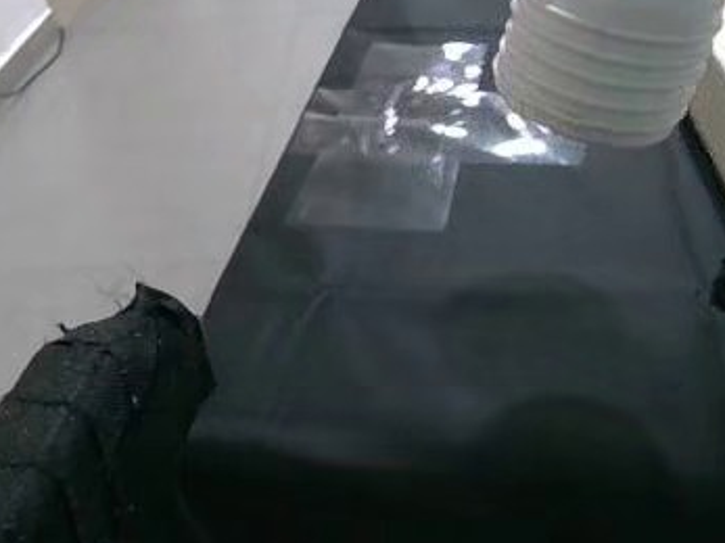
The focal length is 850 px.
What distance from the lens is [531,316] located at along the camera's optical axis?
246 mm

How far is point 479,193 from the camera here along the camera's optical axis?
29.9 centimetres

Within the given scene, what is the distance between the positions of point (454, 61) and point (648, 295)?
0.580 ft

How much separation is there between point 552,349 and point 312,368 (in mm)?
67

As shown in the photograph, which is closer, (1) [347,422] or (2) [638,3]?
(2) [638,3]

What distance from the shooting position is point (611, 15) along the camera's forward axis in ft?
0.547

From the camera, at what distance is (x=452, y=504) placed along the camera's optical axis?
20.6 centimetres

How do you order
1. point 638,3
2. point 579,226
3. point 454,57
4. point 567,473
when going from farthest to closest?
point 454,57
point 579,226
point 567,473
point 638,3

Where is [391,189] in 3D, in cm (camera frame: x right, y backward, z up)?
(1.1, -30.8, 3.0)

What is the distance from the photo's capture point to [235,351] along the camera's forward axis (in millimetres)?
249

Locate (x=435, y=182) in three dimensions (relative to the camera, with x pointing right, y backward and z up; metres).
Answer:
(0.027, -0.307, 0.032)

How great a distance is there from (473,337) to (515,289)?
0.025m

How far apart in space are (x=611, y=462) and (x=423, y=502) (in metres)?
0.046

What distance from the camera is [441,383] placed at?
22.9 cm

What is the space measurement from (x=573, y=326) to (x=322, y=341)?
72mm

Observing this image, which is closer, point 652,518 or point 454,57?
point 652,518

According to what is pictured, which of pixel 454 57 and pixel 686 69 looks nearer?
pixel 686 69

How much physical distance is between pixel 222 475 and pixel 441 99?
19.8cm

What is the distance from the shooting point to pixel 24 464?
68 mm

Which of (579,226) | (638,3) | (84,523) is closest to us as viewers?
(84,523)

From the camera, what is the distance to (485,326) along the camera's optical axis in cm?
24.5

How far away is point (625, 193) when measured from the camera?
0.951 feet

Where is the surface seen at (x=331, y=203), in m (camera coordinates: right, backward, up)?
(-0.011, -0.305, 0.024)
